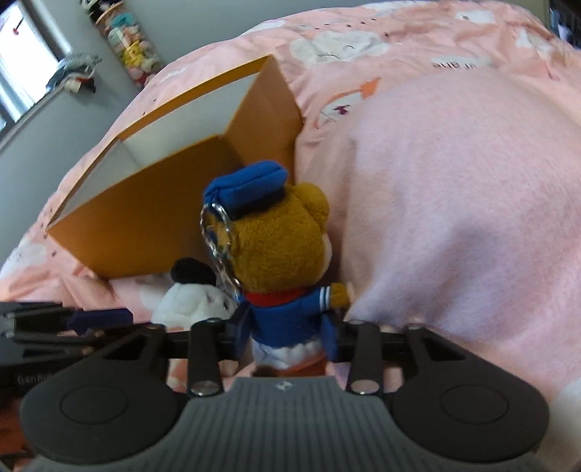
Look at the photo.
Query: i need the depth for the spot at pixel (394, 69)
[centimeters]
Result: 28.4 centimeters
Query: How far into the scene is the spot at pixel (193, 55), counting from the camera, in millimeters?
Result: 913 millimeters
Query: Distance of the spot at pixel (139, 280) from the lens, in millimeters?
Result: 287 millimeters
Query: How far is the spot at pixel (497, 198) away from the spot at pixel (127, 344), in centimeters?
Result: 13.2 centimeters
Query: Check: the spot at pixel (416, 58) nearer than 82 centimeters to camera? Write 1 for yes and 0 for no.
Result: 1
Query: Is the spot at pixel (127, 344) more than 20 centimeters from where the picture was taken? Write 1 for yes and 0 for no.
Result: 0
